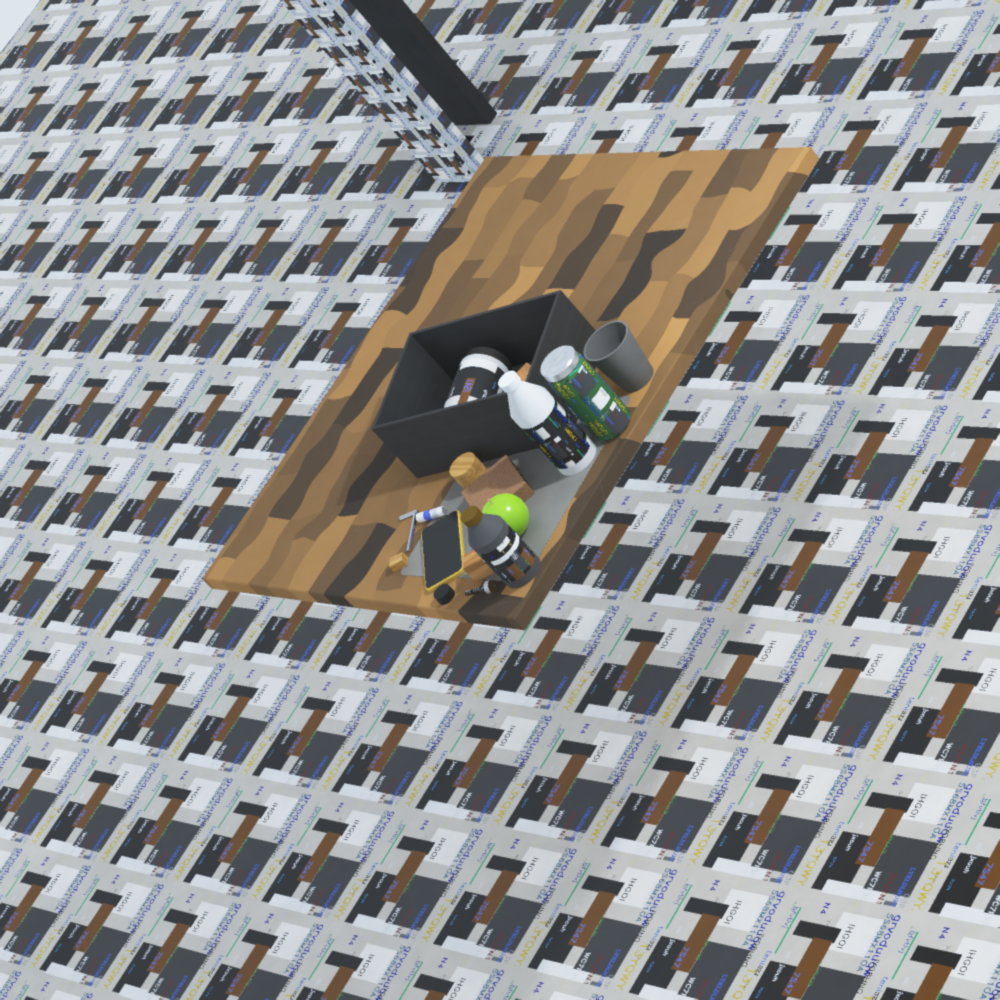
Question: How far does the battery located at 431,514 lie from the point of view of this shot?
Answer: About 5.03 m from the camera.

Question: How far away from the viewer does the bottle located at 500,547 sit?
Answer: Close to 4.75 m.

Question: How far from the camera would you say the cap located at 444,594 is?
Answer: About 4.87 m from the camera.

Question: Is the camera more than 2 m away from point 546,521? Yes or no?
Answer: yes

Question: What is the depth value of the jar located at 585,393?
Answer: Close to 4.84 m.

